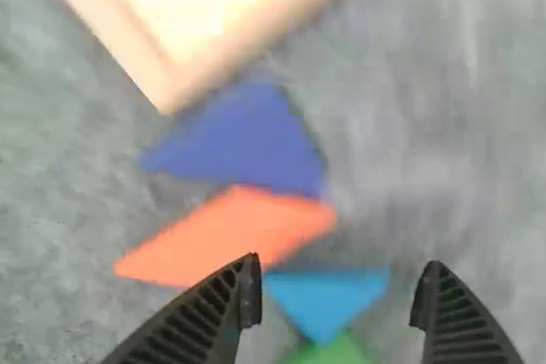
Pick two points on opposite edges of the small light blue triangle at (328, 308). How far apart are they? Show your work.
Actual span ~ 2.7 cm
Edge pixels: (326, 271), (330, 341)
Span in pixels = sqrt((330 - 326)**2 + (341 - 271)**2) = 70 px
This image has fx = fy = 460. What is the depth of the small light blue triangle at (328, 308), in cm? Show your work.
Distance = focal length * actual span / span in pixels = 460 * 2.7 / 70 = 17.7 cm
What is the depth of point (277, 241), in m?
0.160
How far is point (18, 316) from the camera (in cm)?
15.7
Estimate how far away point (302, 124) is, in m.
0.161
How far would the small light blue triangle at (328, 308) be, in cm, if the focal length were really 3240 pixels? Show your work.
Distance = focal length * actual span / span in pixels = 3240 * 2.7 / 70 = 125.0 cm
